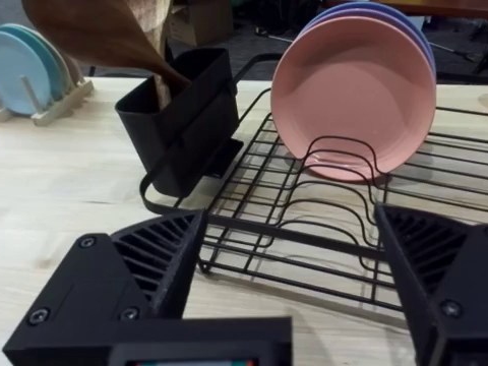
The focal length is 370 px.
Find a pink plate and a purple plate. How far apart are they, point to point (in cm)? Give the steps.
Pink plate: pixel (351, 102), depth ≈ 41.1 cm
Purple plate: pixel (388, 17), depth ≈ 37.4 cm
Gap in the image plane ≈ 8.4 cm
Depth gap = 41.1 − 37.4 = 3.7 cm
Total distance = √(gap in the image plane² + depth gap²) = √(8.4² + 3.7²) = 9.2 cm
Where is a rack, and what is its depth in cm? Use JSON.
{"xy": [485, 207], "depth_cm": 40.1}
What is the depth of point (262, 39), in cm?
319.0
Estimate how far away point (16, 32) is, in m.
0.51
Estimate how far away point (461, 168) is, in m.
0.46
